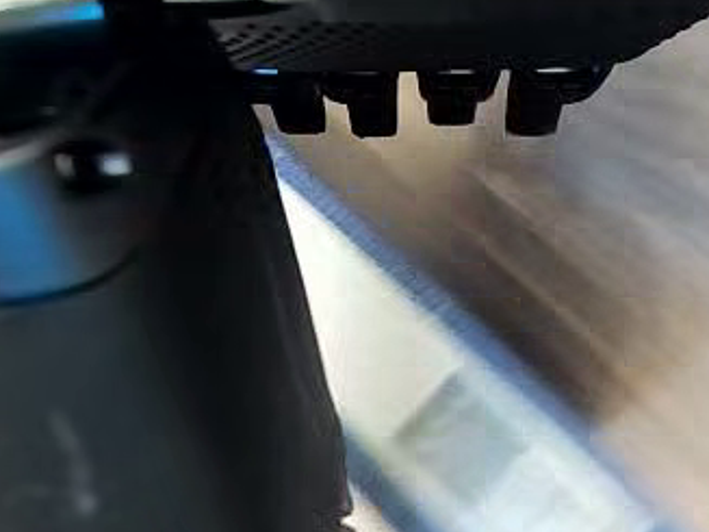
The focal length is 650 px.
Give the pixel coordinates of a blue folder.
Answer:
(504, 491)

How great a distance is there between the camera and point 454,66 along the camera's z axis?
75 millimetres

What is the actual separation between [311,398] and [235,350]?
0.058ft

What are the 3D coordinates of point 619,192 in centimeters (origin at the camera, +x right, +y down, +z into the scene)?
(6.3, -1.8, 15.1)

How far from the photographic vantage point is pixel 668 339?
0.527 feet

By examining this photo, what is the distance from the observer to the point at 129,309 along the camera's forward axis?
0.05 meters

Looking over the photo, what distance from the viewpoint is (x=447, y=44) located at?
67mm

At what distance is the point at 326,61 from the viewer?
0.07m

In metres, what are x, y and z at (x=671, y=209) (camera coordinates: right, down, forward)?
(0.073, -0.013, 0.145)

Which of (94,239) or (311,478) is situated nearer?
(94,239)

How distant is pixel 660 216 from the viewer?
147mm

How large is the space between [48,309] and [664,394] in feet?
0.53

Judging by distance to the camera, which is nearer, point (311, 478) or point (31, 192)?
point (31, 192)

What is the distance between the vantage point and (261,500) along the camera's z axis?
0.07m

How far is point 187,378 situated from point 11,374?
0.01 m

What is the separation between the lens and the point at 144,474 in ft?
0.20
